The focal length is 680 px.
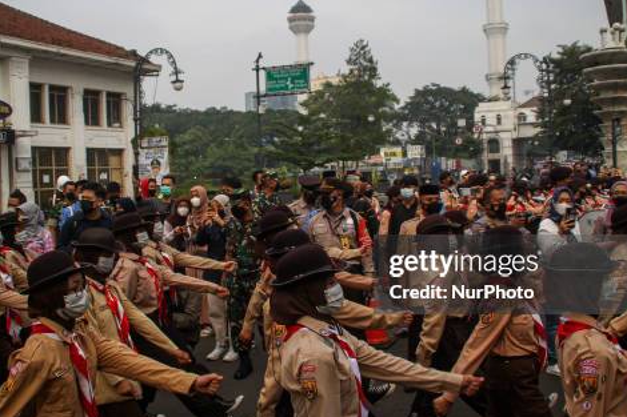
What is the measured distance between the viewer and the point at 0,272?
234 inches

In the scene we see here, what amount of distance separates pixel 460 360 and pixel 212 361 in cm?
462

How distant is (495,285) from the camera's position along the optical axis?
14.2 ft

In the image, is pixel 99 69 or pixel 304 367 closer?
pixel 304 367

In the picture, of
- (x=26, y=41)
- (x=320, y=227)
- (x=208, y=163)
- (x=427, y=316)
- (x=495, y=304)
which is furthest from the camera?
(x=208, y=163)

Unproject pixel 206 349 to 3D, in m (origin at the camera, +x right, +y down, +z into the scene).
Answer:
(-1.38, 1.81, 8.77)

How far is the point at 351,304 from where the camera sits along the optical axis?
4359mm

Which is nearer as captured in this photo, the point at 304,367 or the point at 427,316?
the point at 304,367

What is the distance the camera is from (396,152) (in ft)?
117

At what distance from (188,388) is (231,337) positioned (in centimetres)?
467

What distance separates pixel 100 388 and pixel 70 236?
14.7 ft

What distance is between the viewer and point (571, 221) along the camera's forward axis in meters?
6.98

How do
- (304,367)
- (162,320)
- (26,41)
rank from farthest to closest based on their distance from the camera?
(26,41)
(162,320)
(304,367)

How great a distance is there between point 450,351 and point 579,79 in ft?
161

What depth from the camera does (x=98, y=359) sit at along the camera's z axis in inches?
153

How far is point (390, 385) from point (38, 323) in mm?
3000

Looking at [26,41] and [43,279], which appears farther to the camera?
[26,41]

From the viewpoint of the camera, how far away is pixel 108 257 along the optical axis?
4.84 meters

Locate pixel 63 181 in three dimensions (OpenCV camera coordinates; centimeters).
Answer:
(-480, -51, 1295)

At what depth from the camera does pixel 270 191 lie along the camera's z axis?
919 centimetres

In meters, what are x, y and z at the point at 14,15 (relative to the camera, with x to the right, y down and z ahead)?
(-12.63, -8.15, 28.15)

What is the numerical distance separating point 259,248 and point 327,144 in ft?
106

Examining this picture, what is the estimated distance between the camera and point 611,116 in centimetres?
2306
